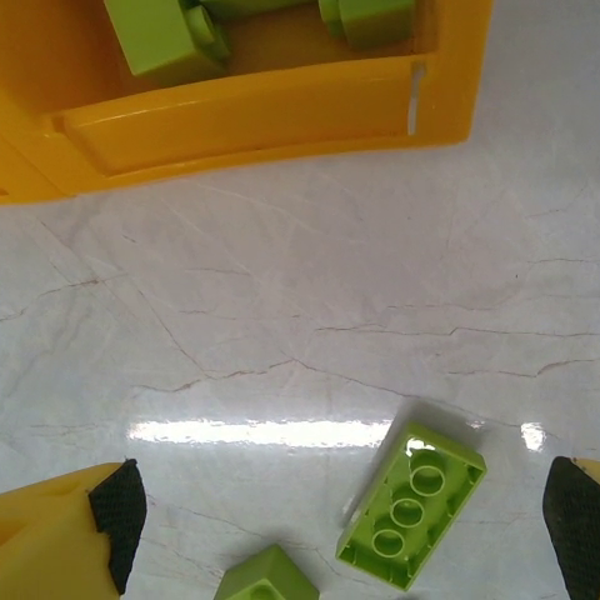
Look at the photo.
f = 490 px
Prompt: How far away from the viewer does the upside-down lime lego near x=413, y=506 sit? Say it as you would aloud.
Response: one hundred eighty-eight millimetres

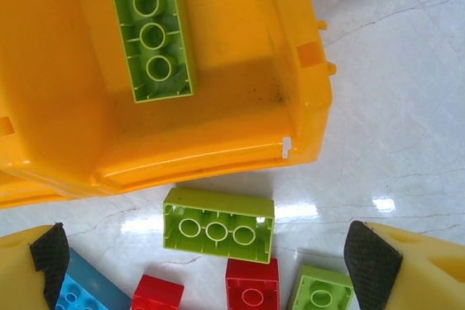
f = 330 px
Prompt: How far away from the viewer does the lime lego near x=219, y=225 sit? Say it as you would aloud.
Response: one hundred ninety-seven millimetres

